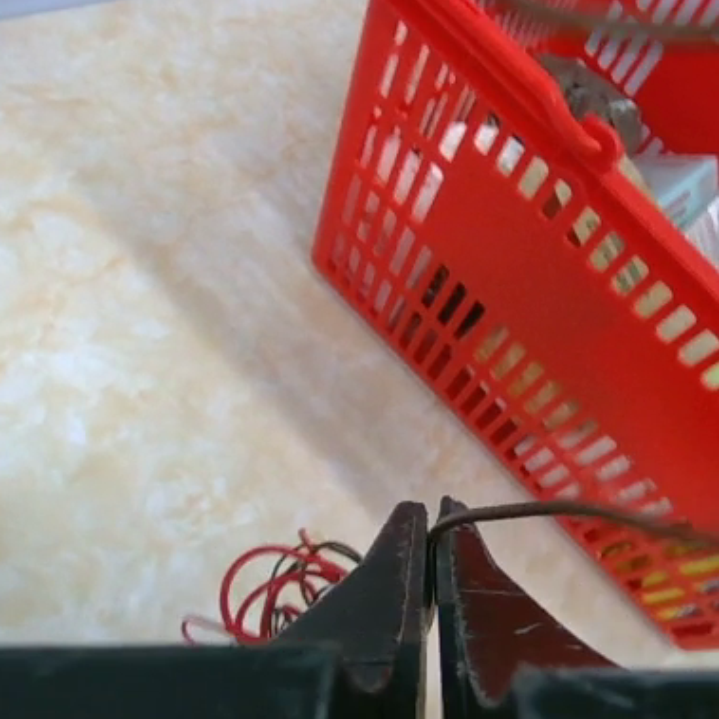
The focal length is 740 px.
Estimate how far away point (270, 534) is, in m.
0.43
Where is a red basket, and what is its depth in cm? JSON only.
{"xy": [573, 357], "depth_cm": 40.1}
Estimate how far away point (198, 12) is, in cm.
59.5
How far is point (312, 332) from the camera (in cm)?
50.3
